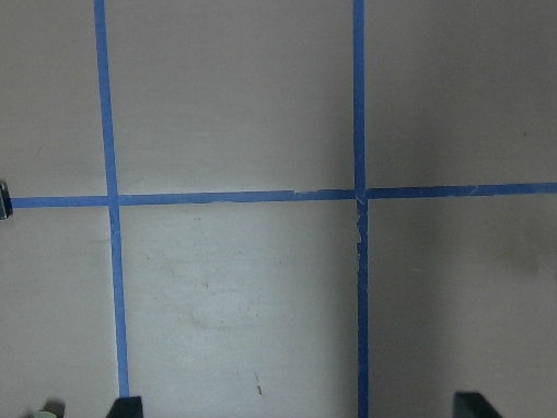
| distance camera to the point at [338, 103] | 48 centimeters |
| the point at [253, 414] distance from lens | 51 centimeters |
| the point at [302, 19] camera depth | 47 centimeters |
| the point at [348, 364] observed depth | 50 centimeters |
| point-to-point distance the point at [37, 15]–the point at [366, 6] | 31 centimeters |
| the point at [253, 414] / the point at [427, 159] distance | 30 centimeters |
